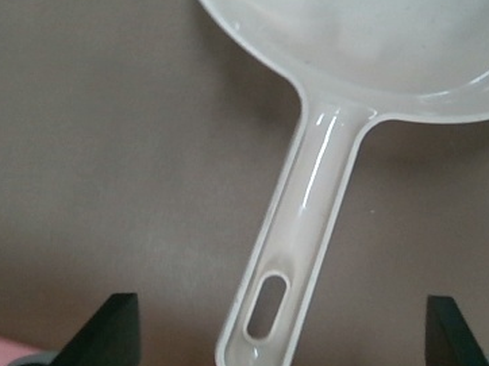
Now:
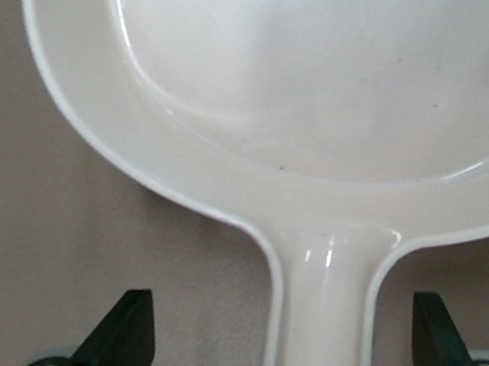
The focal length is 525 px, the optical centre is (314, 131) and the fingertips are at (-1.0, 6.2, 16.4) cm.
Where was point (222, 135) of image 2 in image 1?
[272, 29]
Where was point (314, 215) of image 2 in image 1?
[329, 92]
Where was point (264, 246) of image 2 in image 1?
[298, 100]
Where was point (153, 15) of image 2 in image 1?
out of view
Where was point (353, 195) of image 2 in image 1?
[354, 94]
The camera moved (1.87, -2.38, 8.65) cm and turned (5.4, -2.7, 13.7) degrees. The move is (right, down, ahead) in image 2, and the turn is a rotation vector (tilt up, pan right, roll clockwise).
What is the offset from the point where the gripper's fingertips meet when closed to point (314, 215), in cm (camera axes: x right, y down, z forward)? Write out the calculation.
Match in image 1: (329, 92)
Lens distortion: small
Corrected for the turn = (329, 92) rotated by (-5.4, 2.7, -13.7) degrees = (350, 136)
Disparity in y = 136 - 215 = -79 px
Pixels from centre = 136 - 131 = 5 px
Depth = (focal length * move down - pixels from centre * move ahead) / disparity = (525 * (-2.38) - 5 * 8.65) / (-79) = (-1249.5 - 43.25) / (-79) = -1292.75 / (-79) = 16.4 cm
Right of the camera = (x - centre x) * depth / focal length = (314 - 314) * 16.4 / 525 = 0.0 cm
Down from the camera = (y - centre y) * depth / focal length = (215 - 131) * 16.4 / 525 = 2.6 cm
Offset = (right, down, depth) - fingertips = (0.0, 2.6, 16.4) - (-1.0, 6.2, 16.4) = (1.0, -3.6, 0.0) cm
Between the fingers? no
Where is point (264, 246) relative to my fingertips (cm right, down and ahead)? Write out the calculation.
Match in image 1: (298, 100)
Lens distortion: small
Corrected for the turn = (298, 100) rotated by (-5.4, 2.7, -13.7) degrees = (322, 151)
Disparity in y = 151 - 246 = -95 px
Pixels from centre = 151 - 131 = 20 px
Depth = (focal length * move down - pixels from centre * move ahead) / disparity = (525 * (-2.38) - 20 * 8.65) / (-95) = (-1249.5 - 173) / (-95) = -1422.5 / (-95) = 15.0 cm
Right of the camera = (x - centre x) * depth / focal length = (264 - 314) * 15.0 / 525 = -1.4 cm
Down from the camera = (y - centre y) * depth / focal length = (246 - 131) * 15.0 / 525 = 3.3 cm
Offset = (right, down, depth) - fingertips = (-1.4, 3.3, 15.0) - (-1.0, 6.2, 16.4) = (-0.4, -2.9, -1.4) cm
Between the fingers? no
